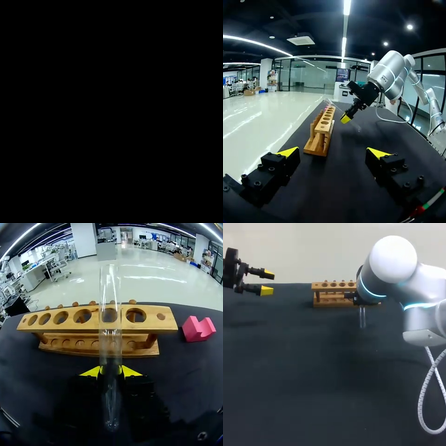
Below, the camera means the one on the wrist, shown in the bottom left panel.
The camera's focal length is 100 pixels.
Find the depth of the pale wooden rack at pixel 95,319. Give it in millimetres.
About 100 mm from the camera.

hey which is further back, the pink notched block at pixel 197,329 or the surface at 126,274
That would be the surface at 126,274.

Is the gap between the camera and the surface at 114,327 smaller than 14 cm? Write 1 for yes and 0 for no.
1

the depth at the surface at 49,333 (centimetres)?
About 17.9 cm from the camera.

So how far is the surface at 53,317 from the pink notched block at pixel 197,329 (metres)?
I'd say 0.241 m.

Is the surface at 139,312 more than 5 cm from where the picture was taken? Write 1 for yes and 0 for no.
1

